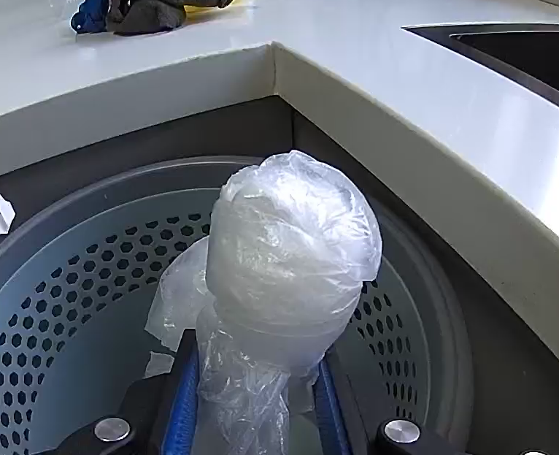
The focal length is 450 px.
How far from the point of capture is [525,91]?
0.674ft

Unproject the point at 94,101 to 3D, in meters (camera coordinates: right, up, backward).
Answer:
(-0.105, 0.073, -0.234)

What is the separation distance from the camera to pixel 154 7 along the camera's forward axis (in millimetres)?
286

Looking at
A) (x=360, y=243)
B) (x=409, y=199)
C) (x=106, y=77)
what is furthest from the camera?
(x=106, y=77)

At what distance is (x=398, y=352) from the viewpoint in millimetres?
229

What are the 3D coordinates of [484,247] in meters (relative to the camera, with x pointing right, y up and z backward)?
(0.076, -0.007, -0.153)

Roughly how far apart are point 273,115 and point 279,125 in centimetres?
1.1

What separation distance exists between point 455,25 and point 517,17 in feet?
0.364

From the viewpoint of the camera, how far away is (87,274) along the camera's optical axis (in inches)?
11.20

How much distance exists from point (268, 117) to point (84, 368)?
0.743ft

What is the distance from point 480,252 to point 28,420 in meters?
0.274

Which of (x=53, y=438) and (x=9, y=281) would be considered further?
(x=53, y=438)

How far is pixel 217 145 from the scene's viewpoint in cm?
29.6

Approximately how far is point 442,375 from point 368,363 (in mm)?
112

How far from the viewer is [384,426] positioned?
0.253 feet

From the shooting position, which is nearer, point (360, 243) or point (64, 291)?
point (360, 243)

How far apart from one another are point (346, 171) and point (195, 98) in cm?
10.1

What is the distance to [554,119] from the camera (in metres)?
0.181

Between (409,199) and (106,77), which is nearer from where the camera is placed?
(409,199)

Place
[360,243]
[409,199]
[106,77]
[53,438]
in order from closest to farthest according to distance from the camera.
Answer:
[360,243]
[409,199]
[106,77]
[53,438]

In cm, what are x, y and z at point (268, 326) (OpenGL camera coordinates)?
(-0.2, -2.2, -10.0)

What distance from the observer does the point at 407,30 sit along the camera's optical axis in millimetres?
286

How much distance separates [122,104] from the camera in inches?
9.61
